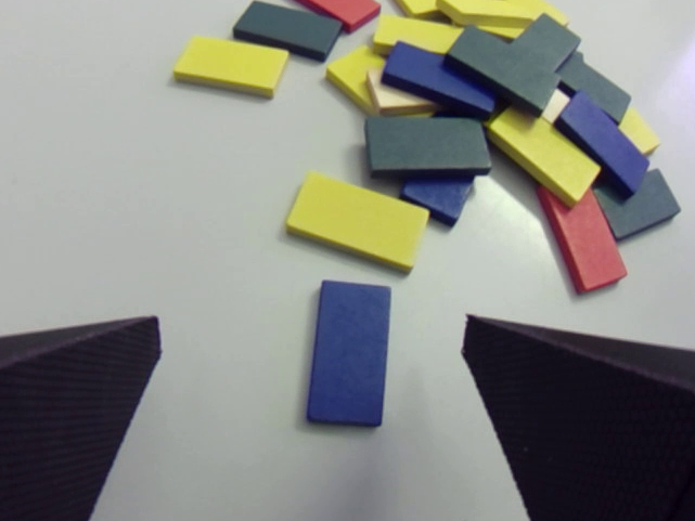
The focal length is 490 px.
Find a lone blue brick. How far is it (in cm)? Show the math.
Position in the image: (349, 352)
Opposite edges: (312, 351), (386, 357)
Span in the image = √((386 - 312)² + (357 - 351)²) = 74 px
True span ≈ 2.1 cm
Distance = focal length · true span / span in the image = 490 · 2.1 / 74 = 13.9 cm
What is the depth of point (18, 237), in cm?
15.5
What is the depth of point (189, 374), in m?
0.136
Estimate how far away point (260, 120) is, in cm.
17.8
